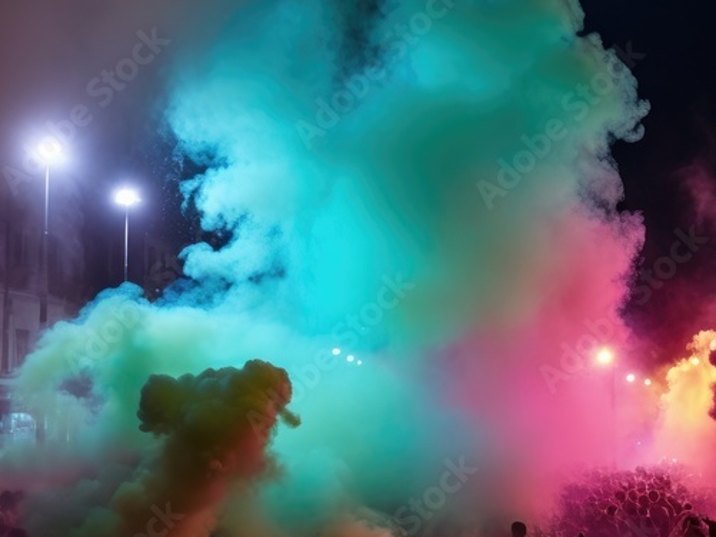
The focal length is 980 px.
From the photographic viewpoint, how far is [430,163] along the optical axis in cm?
1885

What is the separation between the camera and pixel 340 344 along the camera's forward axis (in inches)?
737

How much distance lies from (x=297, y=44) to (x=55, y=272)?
20.2 m

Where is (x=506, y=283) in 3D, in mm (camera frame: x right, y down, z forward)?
(3031, 301, 19916)

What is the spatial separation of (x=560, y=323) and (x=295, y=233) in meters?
6.48

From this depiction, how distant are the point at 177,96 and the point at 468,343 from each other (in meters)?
7.48

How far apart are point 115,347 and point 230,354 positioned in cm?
177

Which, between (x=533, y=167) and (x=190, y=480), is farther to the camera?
(x=533, y=167)

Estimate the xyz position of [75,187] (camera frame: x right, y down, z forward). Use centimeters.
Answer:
(-842, -237, 3096)

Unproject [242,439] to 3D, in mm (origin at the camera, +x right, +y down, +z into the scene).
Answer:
(-1164, 1733, 10036)

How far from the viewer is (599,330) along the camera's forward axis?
21851 mm

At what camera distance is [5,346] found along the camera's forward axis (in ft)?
103

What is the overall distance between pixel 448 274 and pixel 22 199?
15752mm

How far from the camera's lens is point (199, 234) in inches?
717

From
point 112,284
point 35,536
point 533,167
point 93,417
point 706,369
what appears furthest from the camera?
point 706,369

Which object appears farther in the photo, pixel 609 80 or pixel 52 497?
pixel 609 80

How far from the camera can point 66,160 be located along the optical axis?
21.5 m

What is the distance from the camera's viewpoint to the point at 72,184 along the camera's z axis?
30750 millimetres

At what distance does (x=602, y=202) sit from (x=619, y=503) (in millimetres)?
6969

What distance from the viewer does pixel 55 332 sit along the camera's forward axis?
17369 millimetres

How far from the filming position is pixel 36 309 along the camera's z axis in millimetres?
33701

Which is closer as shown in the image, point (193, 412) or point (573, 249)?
point (193, 412)

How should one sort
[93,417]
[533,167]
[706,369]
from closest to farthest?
[93,417] → [533,167] → [706,369]
